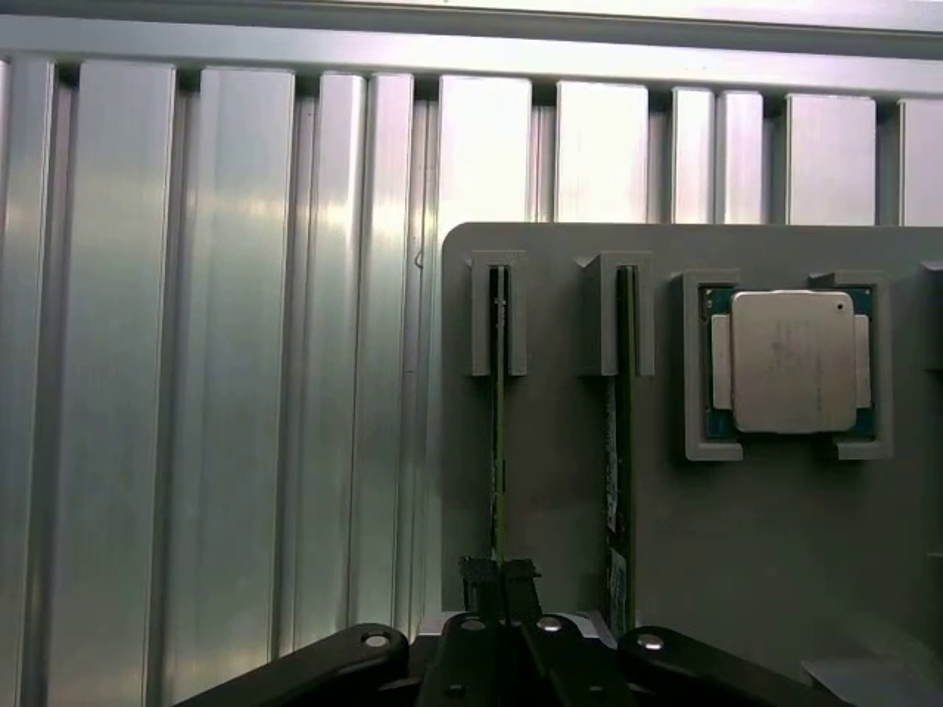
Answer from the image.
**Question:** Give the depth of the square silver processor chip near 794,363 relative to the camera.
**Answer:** 0.17 m.

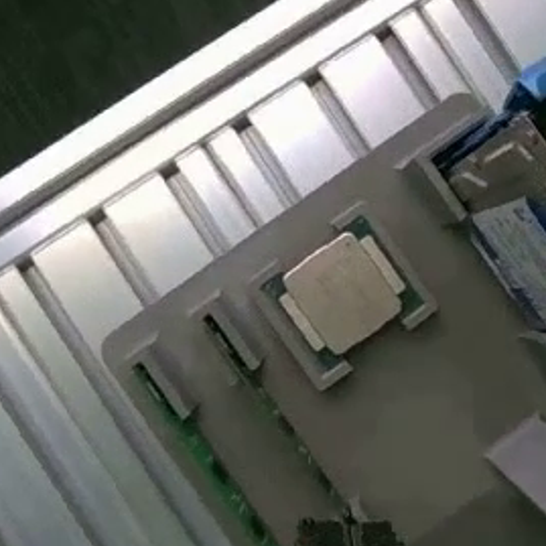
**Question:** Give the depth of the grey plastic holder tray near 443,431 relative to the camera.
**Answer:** 0.36 m.

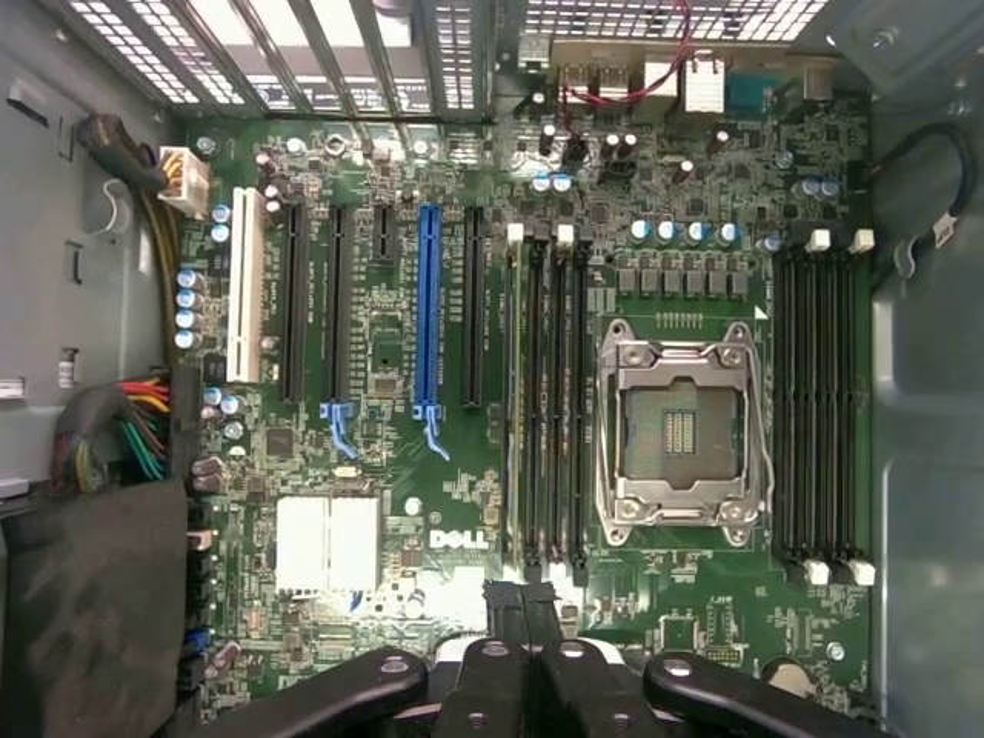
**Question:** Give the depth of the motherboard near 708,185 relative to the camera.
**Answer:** 0.29 m.

